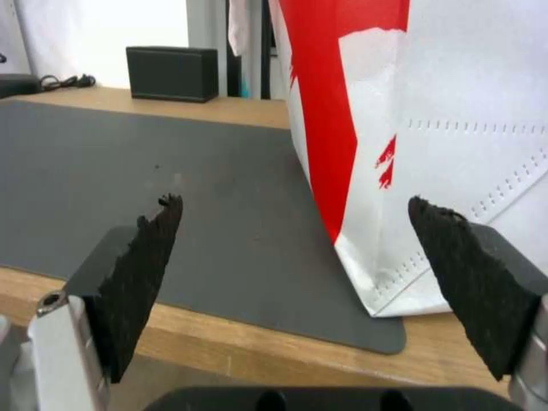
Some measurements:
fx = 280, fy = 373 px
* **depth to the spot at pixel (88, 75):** 0.879 m
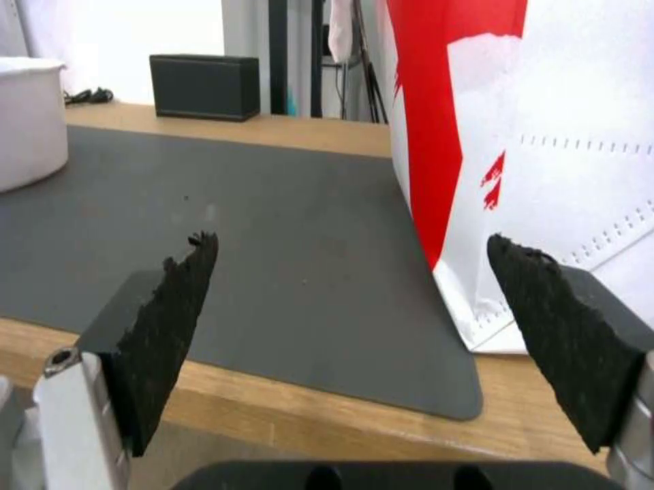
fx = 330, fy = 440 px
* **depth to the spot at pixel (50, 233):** 0.313 m
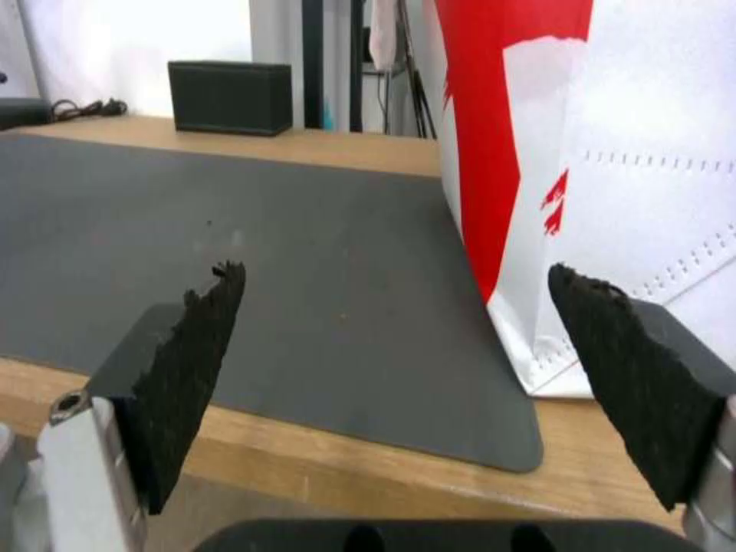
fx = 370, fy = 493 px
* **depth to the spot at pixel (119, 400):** 0.076 m
